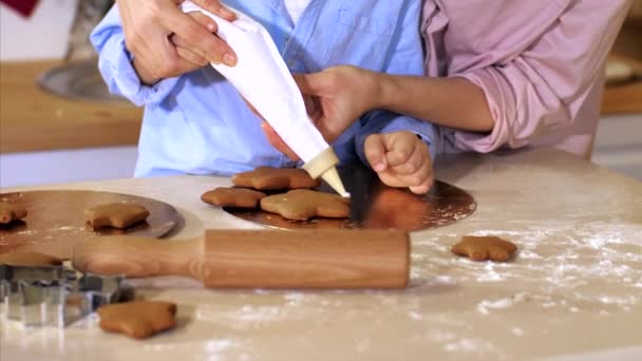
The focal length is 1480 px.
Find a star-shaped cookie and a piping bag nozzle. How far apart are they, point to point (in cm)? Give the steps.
Star-shaped cookie: at (276, 178), depth ~ 144.9 cm
Piping bag nozzle: at (326, 170), depth ~ 140.1 cm
Offset across the image ~ 5.0 cm
Depth offset = 144.9 - 140.1 = 4.8 cm
Straight-line distance = sqrt(offset across the image**2 + depth offset**2) = sqrt(5.0**2 + 4.8**2) = 6.9 cm
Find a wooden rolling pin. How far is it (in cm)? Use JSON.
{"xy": [260, 259], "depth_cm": 119.8}
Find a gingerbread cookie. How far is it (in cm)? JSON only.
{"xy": [306, 205], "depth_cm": 137.6}
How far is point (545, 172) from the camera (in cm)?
160.0
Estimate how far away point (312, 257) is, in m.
1.201
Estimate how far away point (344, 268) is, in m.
1.201
